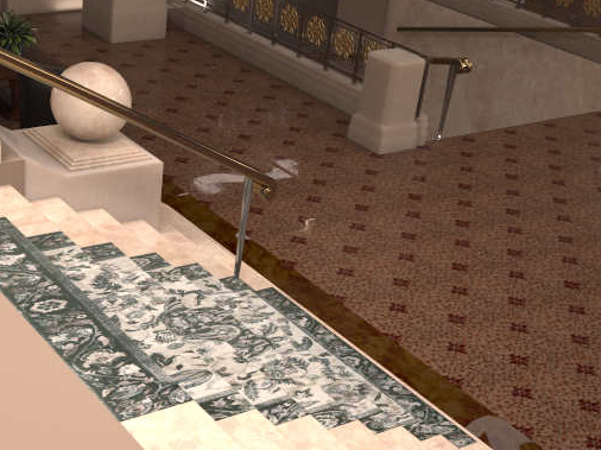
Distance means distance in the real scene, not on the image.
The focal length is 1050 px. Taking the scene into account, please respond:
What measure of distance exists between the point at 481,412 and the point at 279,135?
4.28 meters

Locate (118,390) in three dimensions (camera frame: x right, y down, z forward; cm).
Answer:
(-71, 64, 400)

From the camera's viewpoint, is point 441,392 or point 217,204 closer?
point 441,392

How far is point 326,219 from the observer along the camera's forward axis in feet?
26.6

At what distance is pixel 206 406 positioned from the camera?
4.22 meters

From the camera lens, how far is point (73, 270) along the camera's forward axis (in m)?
5.12

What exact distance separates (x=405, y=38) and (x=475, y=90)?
1.51 meters

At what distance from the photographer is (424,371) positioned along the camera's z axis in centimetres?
629

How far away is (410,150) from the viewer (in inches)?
382

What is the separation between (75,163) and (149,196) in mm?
547

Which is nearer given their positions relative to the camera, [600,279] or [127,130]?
[600,279]

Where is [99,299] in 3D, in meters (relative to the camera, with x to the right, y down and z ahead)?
(-0.95, 0.35, 4.89)

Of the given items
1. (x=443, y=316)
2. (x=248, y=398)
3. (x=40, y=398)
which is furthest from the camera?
(x=443, y=316)

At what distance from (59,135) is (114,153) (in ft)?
1.41

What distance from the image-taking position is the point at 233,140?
30.8 feet

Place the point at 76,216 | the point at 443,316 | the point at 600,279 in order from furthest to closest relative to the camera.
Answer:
1. the point at 600,279
2. the point at 443,316
3. the point at 76,216

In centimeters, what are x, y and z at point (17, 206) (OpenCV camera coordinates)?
(-156, -11, 570)

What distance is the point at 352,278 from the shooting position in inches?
286

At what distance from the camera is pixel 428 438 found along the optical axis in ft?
16.9

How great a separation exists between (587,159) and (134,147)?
16.5 ft

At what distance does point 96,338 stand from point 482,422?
2512 mm

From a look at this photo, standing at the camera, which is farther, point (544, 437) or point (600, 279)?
point (600, 279)

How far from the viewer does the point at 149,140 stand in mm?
9127
